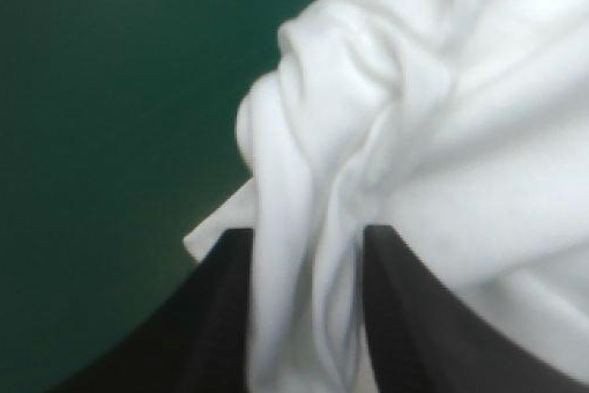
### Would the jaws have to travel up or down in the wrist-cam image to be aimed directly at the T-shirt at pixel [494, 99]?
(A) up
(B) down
(A)

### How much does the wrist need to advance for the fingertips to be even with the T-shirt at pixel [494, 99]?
1in

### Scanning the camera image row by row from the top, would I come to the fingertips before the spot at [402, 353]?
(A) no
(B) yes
(B)

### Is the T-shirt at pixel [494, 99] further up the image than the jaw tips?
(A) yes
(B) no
(A)

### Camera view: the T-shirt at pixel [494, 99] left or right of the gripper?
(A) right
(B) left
(A)

